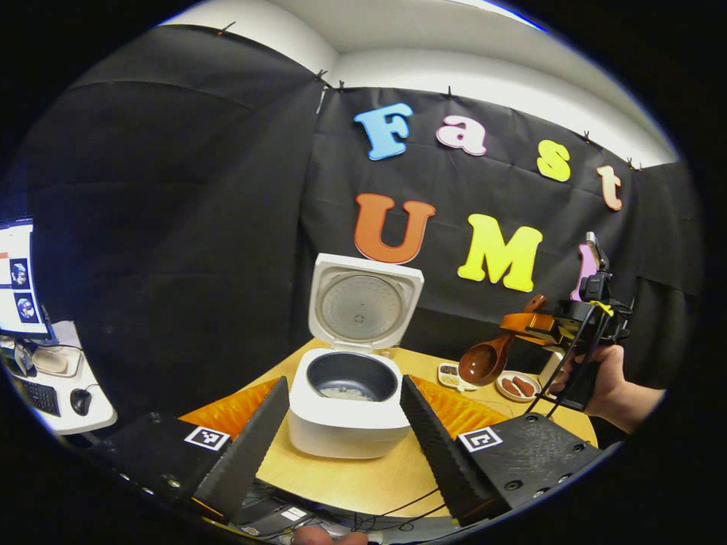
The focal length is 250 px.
Query: I want to know how far the orange mat located at [233, 409] is from the camera. Measure in meters.
Result: The image puts the orange mat located at [233, 409] at a depth of 0.089 m.
Query: Does point [299, 223] lie beyond 2 m of the camera? (yes/no)
Result: No
Query: From this vantage point, how far off is point [503, 162] in meters?
Result: The depth at point [503, 162] is 0.756 m.
Query: Identify the one closer to the camera: point [382, 306] or point [315, 227].
Result: From the camera's viewpoint, the closer of point [382, 306] and point [315, 227] is point [382, 306].
Query: Quick check: how far is the orange mat located at [233, 409] from point [382, 306] in meters?
Result: The distance separating the orange mat located at [233, 409] and point [382, 306] is roughly 0.432 m.
Query: In this picture, how far from the camera is point [281, 129] in meters?
Result: From the lens, point [281, 129] is about 0.748 m away.
Query: How far from the camera would you say point [469, 186] is in meters?
Result: From the lens, point [469, 186] is about 0.814 m away.
Query: please estimate depth for point [467, 246]
Measure in meters.
Result: The depth of point [467, 246] is 0.841 m.
